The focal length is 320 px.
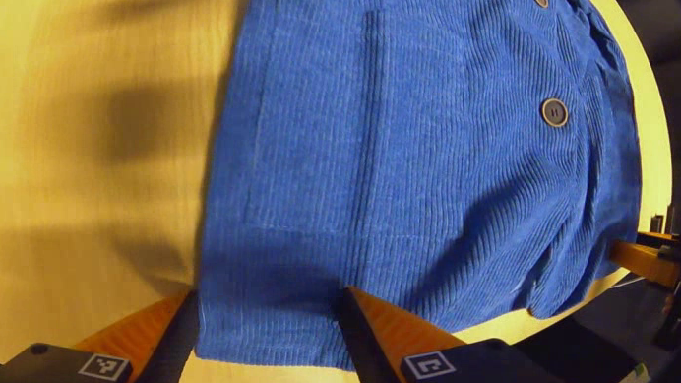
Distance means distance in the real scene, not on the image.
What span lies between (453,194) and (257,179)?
110 millimetres

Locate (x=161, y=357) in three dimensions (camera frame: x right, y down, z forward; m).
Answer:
(-0.058, 0.068, 0.083)

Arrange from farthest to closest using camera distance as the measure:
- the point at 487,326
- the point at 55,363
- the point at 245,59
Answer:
1. the point at 487,326
2. the point at 245,59
3. the point at 55,363

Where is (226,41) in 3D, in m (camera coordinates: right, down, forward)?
(-0.053, -0.087, 0.135)

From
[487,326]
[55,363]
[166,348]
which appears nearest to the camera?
[55,363]

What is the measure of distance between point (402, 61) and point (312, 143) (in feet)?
0.241

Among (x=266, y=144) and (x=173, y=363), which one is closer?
(x=173, y=363)

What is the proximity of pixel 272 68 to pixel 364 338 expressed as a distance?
0.143 m

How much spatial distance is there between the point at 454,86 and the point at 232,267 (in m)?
0.168

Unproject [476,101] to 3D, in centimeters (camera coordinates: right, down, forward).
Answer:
(8.7, -6.0, 17.5)

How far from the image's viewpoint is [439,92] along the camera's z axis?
0.167 m

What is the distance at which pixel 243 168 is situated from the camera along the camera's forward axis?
14.4cm

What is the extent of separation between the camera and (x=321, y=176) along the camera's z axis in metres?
0.154

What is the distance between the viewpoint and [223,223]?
144 millimetres

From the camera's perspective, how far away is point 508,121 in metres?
0.180

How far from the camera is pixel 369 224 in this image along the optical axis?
16.2 cm

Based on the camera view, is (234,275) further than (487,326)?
No

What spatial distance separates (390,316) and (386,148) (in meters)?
0.091

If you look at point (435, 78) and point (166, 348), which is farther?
point (435, 78)

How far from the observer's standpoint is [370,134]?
0.516 feet

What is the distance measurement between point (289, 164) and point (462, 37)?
0.476ft

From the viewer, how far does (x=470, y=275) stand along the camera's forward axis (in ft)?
0.560

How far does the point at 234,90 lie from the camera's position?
0.137 metres
